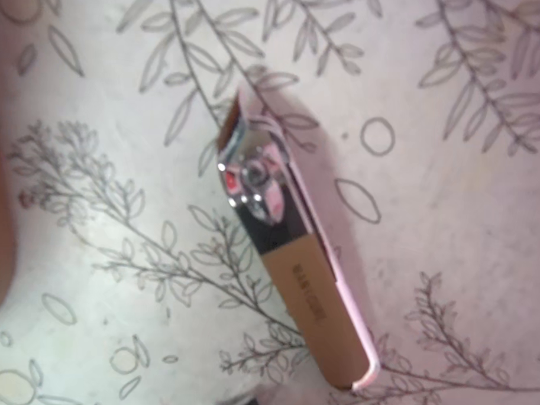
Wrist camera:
> Depth of the small clipper at 264,188 from the viewer?
I'd estimate 6.2cm.
> Actual length of the small clipper at 264,188, please.
Maybe 5.8cm.
> how wide the small clipper at 264,188 is?
About 1.1cm, judging by the image.
